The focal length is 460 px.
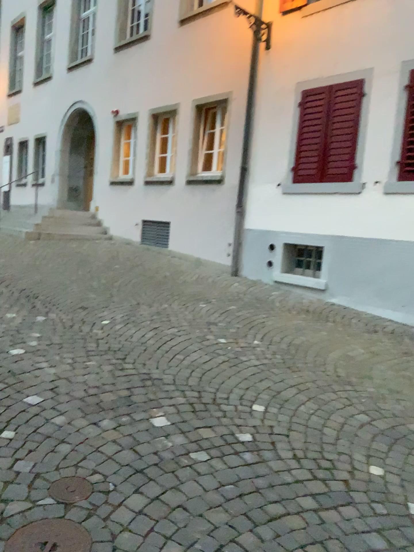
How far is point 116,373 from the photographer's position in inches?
129

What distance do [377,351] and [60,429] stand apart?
3154 millimetres

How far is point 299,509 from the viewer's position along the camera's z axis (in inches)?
80.7

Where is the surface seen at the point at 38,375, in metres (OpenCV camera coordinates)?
(-1.11, 0.70, 3.03)

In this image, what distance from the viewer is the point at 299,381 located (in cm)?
354

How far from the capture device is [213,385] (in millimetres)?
3291

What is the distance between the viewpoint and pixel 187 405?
292 cm

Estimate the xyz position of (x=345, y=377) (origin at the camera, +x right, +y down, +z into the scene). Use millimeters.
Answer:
(1130, 874, 3723)

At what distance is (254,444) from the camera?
8.34 ft

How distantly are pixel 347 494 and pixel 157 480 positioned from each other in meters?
0.92

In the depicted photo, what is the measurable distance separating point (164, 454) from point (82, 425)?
1.66ft

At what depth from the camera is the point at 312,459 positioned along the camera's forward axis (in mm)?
2471

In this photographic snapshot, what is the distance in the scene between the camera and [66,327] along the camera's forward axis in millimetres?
4105

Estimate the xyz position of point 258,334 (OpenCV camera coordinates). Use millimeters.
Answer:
(534, 653, 4645)

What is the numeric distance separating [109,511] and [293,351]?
2.64 metres

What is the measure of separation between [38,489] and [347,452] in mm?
1642

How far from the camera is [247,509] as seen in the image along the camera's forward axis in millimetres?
2006
